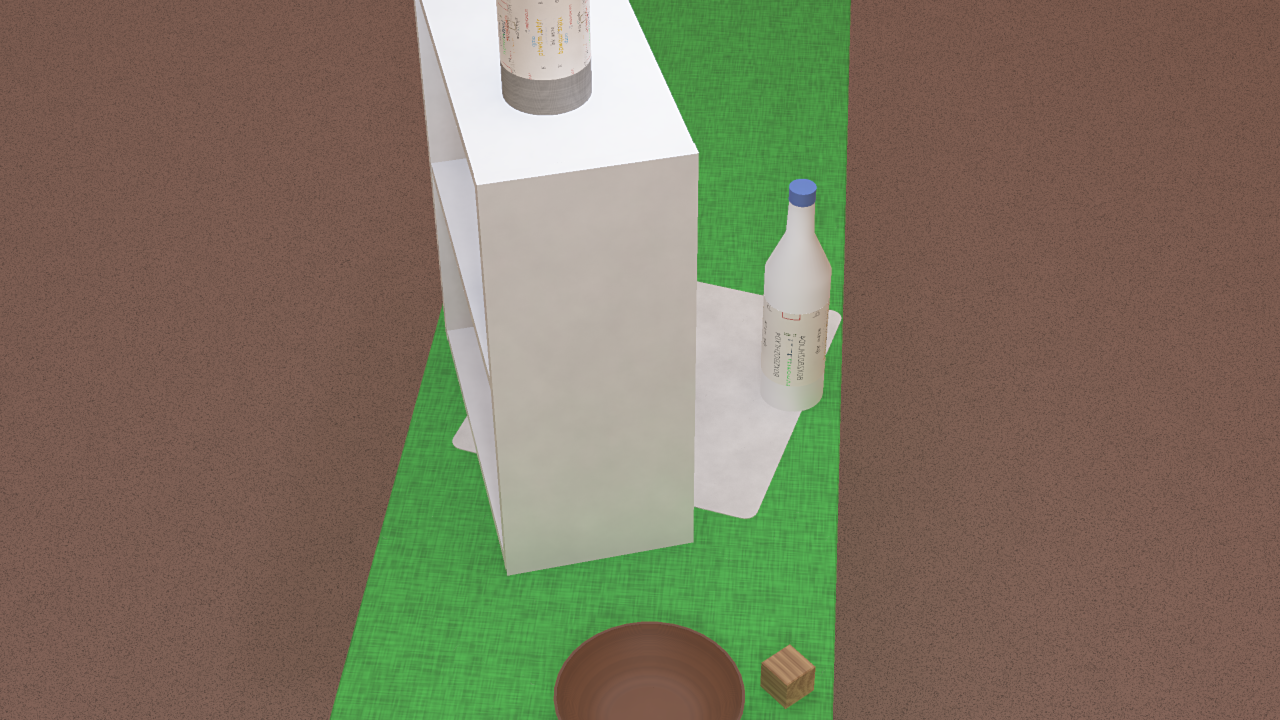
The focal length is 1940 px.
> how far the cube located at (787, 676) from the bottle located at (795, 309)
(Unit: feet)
1.5
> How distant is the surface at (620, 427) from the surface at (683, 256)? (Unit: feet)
0.7
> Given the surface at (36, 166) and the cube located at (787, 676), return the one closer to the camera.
cube located at (787, 676)
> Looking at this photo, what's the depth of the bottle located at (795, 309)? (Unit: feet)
7.2
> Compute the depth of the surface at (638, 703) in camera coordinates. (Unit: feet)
6.5
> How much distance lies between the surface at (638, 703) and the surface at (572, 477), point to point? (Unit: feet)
0.8
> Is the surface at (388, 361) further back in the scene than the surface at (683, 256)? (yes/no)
yes
